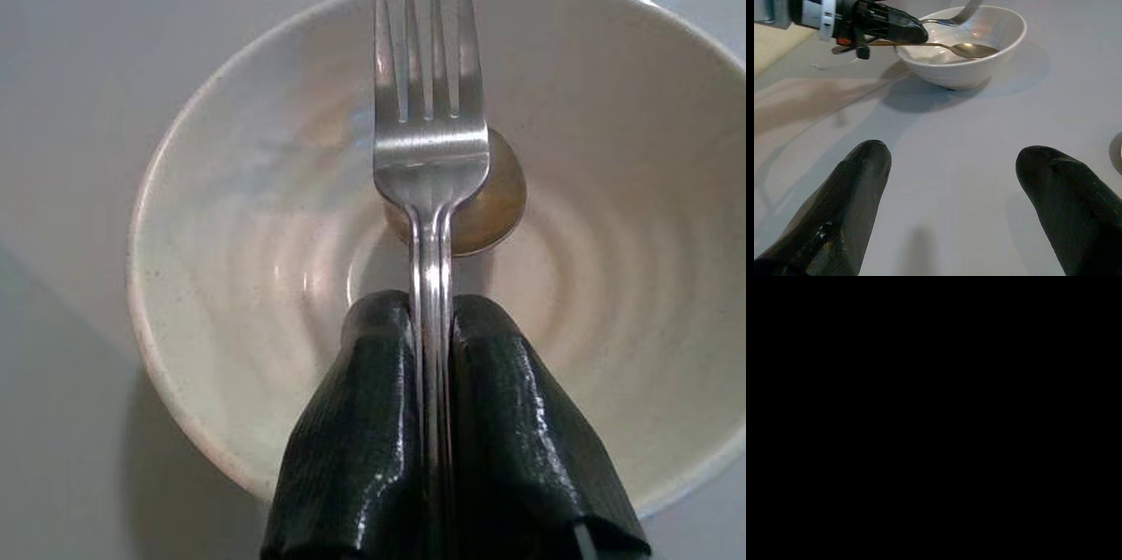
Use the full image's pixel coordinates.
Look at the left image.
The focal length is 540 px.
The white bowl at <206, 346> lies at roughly 13 centimeters from the camera.
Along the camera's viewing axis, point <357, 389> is 7 centimeters out.
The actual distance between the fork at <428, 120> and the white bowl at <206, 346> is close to 8 centimeters.
